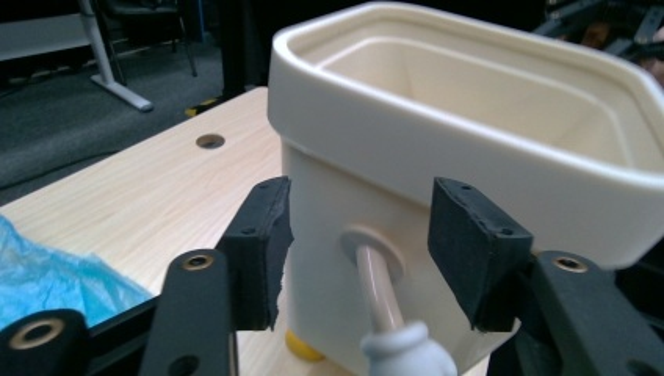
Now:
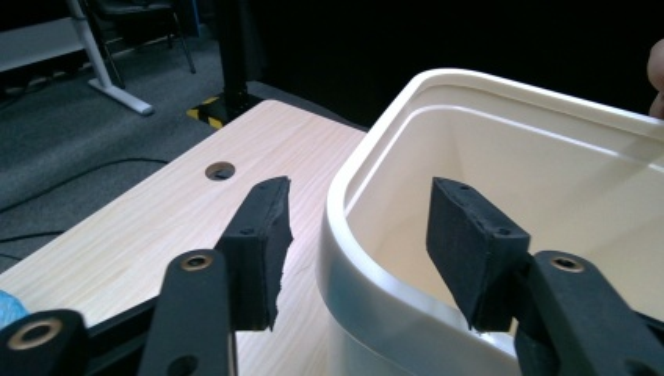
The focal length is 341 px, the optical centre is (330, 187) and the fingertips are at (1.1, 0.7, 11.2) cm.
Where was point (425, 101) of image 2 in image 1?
[375, 32]
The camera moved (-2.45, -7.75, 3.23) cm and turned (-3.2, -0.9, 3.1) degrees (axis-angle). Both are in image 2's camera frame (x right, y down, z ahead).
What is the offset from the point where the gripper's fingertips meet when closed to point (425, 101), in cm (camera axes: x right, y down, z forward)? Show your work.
Match in image 1: (375, 32)
Lens distortion: small
With the camera's turn undone = (375, 32) rotated by (3.2, 0.9, -3.1) degrees = (373, 6)
Shift in y = 6 - 101 = -95 px
Pixels from centre = 6 - 187 = -181 px
Depth = (focal length * move down - pixels from centre * move ahead) / shift = (341 * (-7.75) - (-181) * 3.23) / (-95) = (-2642.75 - (-584.63)) / (-95) = -2058.12 / (-95) = 21.7 cm
Right of the camera = (x - centre x) * depth / focal length = (425 - 330) * 21.7 / 341 = 6.0 cm
Down from the camera = (y - centre y) * depth / focal length = (101 - 187) * 21.7 / 341 = -5.5 cm
From the fingertips = (right, down, depth) - fingertips = (6.0, -5.5, 21.7) - (1.1, 0.7, 11.2) = (4.9, -6.2, 10.5) cm
If I closed now, would that point be between the fingertips? no
